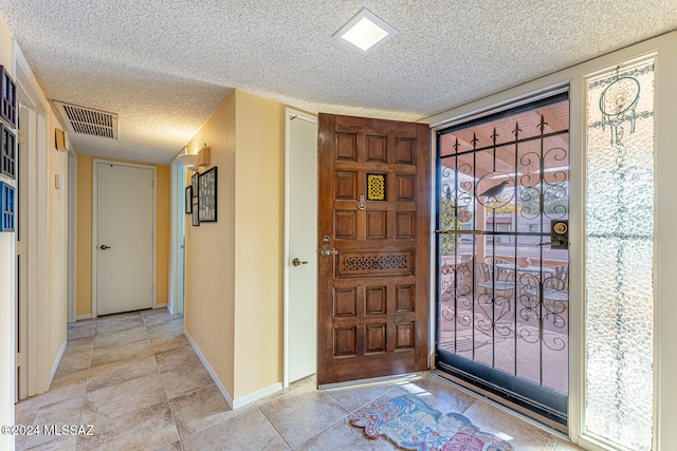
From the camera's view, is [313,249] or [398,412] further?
[313,249]

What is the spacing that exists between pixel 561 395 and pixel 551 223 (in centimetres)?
112

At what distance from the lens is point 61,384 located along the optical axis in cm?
239

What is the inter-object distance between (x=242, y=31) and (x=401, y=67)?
36.8 inches

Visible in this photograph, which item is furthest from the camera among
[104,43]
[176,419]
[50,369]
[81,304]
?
[81,304]

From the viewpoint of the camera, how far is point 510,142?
219cm

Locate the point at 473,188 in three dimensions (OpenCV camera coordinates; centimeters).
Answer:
(110, -30, 242)

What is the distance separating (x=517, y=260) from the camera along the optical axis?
2148 mm

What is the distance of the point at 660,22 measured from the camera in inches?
55.7

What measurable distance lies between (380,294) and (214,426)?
147 centimetres

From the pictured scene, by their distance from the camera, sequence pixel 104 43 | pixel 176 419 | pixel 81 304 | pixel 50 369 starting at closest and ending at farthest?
pixel 104 43
pixel 176 419
pixel 50 369
pixel 81 304

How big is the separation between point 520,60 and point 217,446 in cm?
289

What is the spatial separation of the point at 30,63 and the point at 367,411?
10.2ft

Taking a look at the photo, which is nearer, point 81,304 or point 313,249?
point 313,249

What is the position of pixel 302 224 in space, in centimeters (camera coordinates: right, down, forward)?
(-31, -1, 249)

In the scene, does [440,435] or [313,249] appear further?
[313,249]

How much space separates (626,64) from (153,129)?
371 cm

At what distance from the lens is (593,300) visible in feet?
5.76

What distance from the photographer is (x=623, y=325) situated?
1.66 m

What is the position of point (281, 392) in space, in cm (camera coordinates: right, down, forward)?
(-44, 130, 231)

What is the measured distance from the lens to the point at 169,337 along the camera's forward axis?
3428 mm

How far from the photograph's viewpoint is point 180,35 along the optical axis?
1523mm

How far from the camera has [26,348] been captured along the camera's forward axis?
223 centimetres
